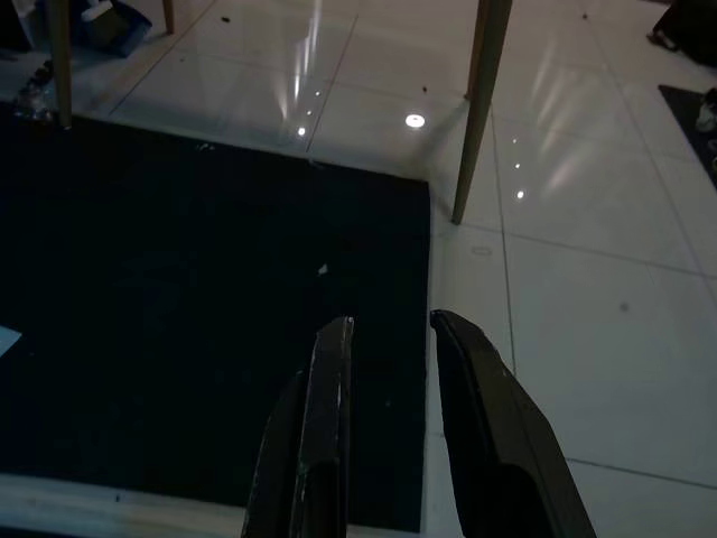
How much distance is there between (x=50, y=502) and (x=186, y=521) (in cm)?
20.1

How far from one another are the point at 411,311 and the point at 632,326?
0.50 m

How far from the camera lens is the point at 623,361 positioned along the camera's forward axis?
95.6cm

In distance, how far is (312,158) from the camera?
1.24 m

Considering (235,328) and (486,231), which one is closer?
(235,328)

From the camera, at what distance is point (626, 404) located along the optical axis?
89.7cm

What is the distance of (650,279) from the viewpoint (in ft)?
3.67

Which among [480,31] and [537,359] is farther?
[480,31]

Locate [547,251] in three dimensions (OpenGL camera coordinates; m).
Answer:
(0.469, 0.037, -1.131)

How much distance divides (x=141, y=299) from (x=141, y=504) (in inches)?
14.66

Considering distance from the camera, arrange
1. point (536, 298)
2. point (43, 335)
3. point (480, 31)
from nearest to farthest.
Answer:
point (43, 335) → point (536, 298) → point (480, 31)

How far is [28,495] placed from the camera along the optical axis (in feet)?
2.27

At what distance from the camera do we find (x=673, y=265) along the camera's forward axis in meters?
1.16

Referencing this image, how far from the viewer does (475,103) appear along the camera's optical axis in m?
0.96

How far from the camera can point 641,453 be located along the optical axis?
0.84 meters

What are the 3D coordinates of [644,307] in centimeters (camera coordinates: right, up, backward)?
(66.1, -9.3, -105.5)

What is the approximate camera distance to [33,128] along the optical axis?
1.19 metres

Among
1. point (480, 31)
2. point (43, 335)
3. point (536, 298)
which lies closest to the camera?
point (43, 335)

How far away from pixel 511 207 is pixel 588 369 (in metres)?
0.47

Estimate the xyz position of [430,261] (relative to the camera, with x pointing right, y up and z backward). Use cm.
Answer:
(17.0, 1.2, -106.0)

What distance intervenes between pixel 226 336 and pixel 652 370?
2.837ft

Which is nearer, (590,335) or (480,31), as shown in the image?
(590,335)

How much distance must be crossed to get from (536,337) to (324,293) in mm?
454
